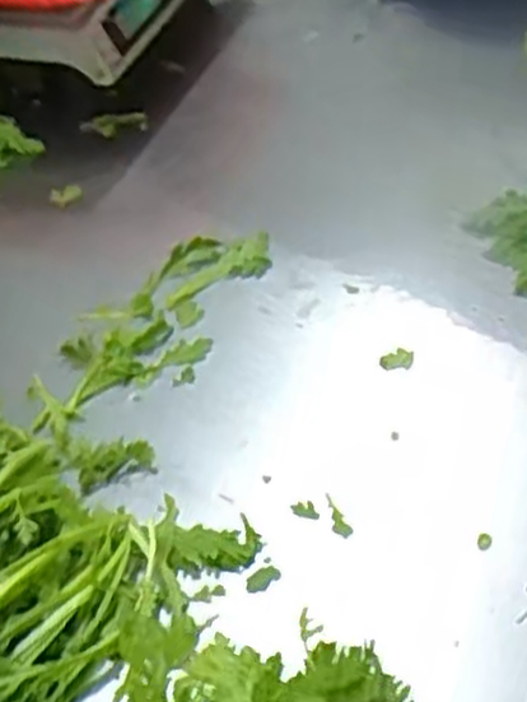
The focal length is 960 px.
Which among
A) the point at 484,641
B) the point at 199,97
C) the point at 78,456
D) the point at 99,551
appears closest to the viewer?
the point at 484,641

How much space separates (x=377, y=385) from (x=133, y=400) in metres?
0.17

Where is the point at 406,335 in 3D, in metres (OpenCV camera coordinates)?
(0.099, -0.010, 0.658)

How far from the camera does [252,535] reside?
21.94 inches

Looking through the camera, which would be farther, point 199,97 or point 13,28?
point 199,97

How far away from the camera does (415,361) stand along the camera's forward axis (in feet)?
2.12

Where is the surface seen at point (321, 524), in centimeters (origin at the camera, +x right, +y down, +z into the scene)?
(3.4, 10.3, 55.9)

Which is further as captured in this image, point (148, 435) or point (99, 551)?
point (148, 435)

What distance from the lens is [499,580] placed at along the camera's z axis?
0.51 meters

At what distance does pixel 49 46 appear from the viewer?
872mm

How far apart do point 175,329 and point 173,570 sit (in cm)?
21.9

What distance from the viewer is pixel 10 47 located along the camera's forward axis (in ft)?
2.93

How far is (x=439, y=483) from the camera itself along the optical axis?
22.46 inches

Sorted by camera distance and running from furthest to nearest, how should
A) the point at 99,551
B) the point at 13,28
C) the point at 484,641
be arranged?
the point at 13,28
the point at 99,551
the point at 484,641

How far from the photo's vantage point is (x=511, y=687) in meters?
0.47

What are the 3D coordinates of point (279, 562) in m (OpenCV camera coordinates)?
(0.009, 0.123, 0.546)

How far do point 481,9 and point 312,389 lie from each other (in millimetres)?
525

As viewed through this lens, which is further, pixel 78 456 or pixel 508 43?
pixel 508 43

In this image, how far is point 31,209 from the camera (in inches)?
34.50

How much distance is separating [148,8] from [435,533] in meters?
0.61

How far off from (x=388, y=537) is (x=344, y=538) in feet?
0.09

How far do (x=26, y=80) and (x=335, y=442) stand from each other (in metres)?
0.52

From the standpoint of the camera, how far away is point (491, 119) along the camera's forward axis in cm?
105.5
